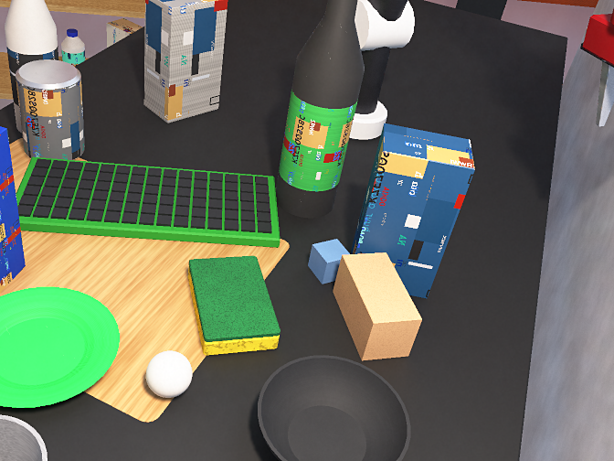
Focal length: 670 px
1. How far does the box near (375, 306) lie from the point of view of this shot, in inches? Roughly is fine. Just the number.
25
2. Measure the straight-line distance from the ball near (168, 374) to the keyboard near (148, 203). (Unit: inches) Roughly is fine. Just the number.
11
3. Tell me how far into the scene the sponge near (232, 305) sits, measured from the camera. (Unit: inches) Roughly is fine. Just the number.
25
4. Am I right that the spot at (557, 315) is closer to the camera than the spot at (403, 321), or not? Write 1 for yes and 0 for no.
0
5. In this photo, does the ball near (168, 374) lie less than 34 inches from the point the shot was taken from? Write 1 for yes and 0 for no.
1
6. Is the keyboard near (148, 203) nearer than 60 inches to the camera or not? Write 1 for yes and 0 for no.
1
